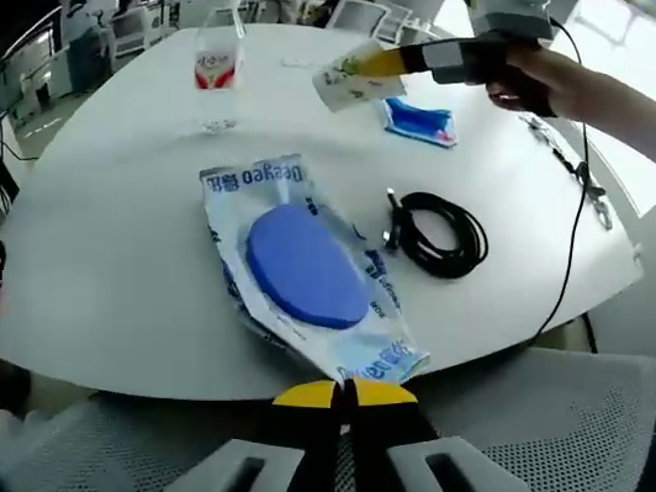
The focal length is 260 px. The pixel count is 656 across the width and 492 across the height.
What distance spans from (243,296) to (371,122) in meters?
0.314

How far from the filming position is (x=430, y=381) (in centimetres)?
17.5

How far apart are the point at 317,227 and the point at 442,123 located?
322 millimetres

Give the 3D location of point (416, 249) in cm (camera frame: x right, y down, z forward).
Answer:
(8.0, 0.3, 22.8)

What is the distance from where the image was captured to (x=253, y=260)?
7.26 inches

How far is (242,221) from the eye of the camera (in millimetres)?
203

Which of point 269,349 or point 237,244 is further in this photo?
point 237,244

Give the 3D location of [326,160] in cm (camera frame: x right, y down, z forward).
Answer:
(-0.2, -9.5, 28.2)

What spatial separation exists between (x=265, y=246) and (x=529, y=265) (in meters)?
0.328

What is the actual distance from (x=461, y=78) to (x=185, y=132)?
304mm

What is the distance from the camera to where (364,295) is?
0.189 meters

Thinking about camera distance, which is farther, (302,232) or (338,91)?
(338,91)

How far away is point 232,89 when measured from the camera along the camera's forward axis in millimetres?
233

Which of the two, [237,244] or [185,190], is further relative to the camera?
[185,190]

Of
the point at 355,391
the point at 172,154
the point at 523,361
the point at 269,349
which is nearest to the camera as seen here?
the point at 355,391

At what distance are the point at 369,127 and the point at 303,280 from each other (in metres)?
0.266

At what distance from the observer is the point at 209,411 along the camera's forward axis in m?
0.134

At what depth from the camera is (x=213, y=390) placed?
140 mm

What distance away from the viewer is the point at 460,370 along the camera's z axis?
186 mm

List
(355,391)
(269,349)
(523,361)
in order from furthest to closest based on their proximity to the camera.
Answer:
1. (523,361)
2. (269,349)
3. (355,391)

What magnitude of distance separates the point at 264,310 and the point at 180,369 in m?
0.074

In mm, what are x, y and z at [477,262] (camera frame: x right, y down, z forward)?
(152, 14, 234)

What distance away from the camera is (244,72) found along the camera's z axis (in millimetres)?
396
